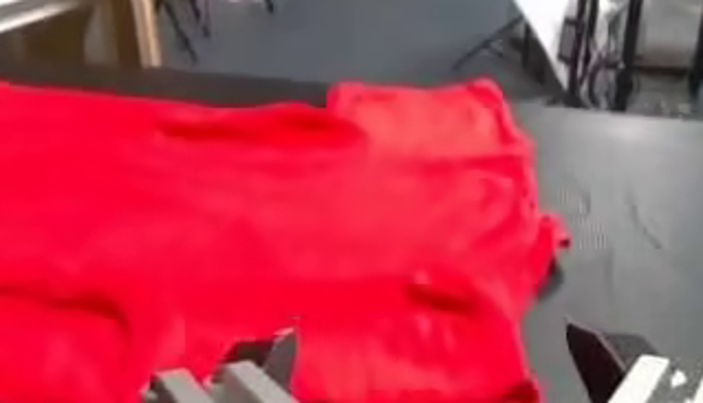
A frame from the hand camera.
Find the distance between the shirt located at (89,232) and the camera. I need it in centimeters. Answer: about 39.7 cm
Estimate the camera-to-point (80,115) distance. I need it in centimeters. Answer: about 55.6 cm
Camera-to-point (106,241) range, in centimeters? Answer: about 38.7 cm
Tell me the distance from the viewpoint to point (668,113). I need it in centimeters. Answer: about 265.2 cm
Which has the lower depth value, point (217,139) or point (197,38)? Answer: point (217,139)
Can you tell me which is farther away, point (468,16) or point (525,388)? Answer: point (468,16)
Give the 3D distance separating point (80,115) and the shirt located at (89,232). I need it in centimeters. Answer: about 18.9 cm
